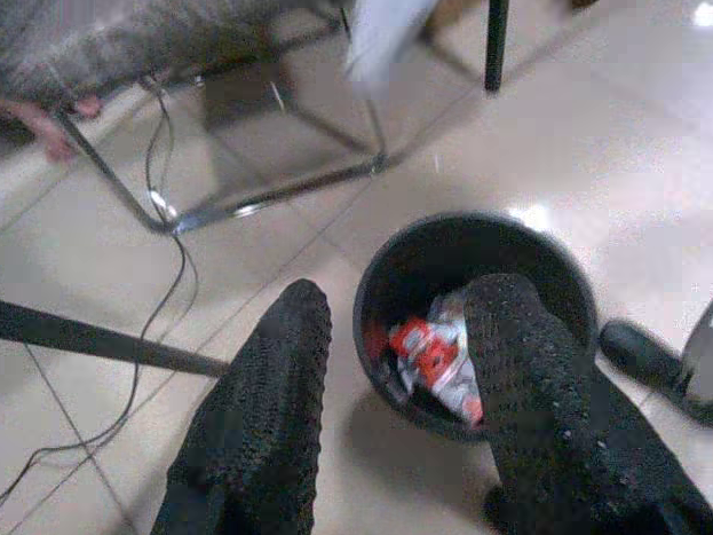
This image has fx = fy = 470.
Between pixel (438, 396) and pixel (571, 367), how far is it in cm? Roughly is fine.
55 cm.
Can you see whether pixel (571, 367) or pixel (151, 193) is farther from the camera?
Pixel (151, 193).
I'm trying to tell which is farther from the camera, pixel (86, 486) or pixel (53, 103).
Pixel (86, 486).
For the log: distance between pixel (380, 513) and pixel (53, 103) in cm? Roughly is fine.
67 cm.
Which would the camera see as farther away: pixel (438, 396) or pixel (622, 228)?
Pixel (622, 228).
